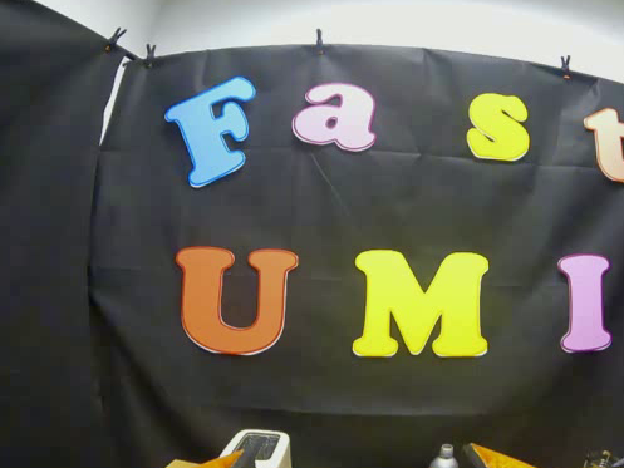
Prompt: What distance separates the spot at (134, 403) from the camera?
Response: 94.2 cm from the camera.

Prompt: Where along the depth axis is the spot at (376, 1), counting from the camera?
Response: 129.2 cm, roughly.

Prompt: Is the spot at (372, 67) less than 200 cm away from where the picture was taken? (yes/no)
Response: yes

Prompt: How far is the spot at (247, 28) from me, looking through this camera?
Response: The spot at (247, 28) sits about 130.9 cm away.

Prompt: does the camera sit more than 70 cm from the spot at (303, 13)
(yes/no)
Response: yes

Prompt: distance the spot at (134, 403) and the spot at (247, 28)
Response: Roughly 144.6 cm.

